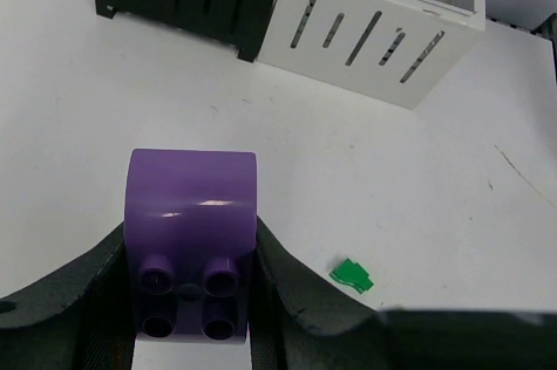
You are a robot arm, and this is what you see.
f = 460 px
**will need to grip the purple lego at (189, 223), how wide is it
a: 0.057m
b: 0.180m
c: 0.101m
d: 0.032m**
d: 0.032m

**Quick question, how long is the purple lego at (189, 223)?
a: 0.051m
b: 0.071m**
a: 0.051m

